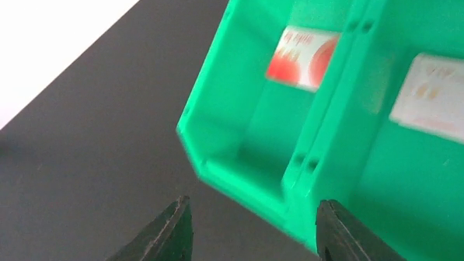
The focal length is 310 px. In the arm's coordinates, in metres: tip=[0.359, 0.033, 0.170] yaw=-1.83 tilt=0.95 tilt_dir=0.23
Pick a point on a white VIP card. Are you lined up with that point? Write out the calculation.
White VIP card: at (448, 95)
Going straight down, the gripper lands at: (374, 217)
Gap right in the picture: about 0.060 m
Gap up in the picture: about 0.081 m
Picture right, in the arm's axes = (cos(yaw), sin(yaw)) = (cos(-1.83), sin(-1.83)) = (-0.256, -0.967)
Picture up, in the arm's axes = (-sin(yaw), cos(yaw)) = (0.967, -0.256)
Move = gap right * picture right + gap up * picture up = 0.060 * (-0.256, -0.967) + 0.081 * (0.967, -0.256) = (0.063, -0.079) m
New position = tip + move = (0.359, 0.033) + (0.063, -0.079) = (0.422, -0.046) m
Distance to move = sqrt(0.063^2 + (-0.079)^2) = 0.101 m
Lined up (within 0.02 m)? 0.101 >= 0.02, so no
